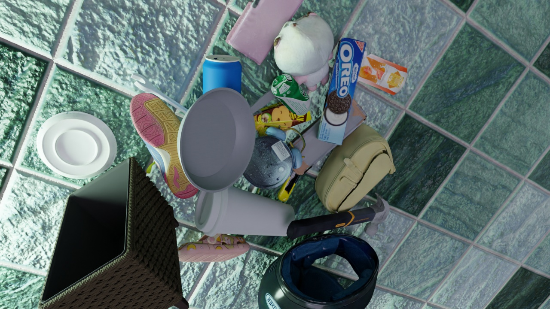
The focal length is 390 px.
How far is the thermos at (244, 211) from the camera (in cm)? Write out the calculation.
Edges: (195, 211), (294, 211)
Real size across the view ≈ 23.7 cm
Size in the image = 294 - 195 = 99 px
Distance from the camera = focal length × real size / size in the image = 390 × 23.7 / 99 = 93.4 cm
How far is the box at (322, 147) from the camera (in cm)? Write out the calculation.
Edges: (295, 171), (364, 111)
Real size across the view ≈ 21.5 cm
Size in the image = √((364 - 295)² + (171 - 111)²) = 91 px
Distance from the camera = focal length × real size / size in the image = 390 × 21.5 / 91 = 92.1 cm
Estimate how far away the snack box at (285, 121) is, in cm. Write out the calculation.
Edges: (256, 130), (310, 112)
Real size across the view ≈ 13.0 cm
Size in the image = √((310 - 256)² + (130 - 112)²) = 57 px
Distance from the camera = focal length × real size / size in the image = 390 × 13.0 / 57 = 88.9 cm
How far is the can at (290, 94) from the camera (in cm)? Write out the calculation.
Edges: (275, 78), (308, 111)
Real size across the view ≈ 9.9 cm
Size in the image = √((308 - 275)² + (111 - 78)²) = 47 px
Distance from the camera = focal length × real size / size in the image = 390 × 9.9 / 47 = 82.1 cm
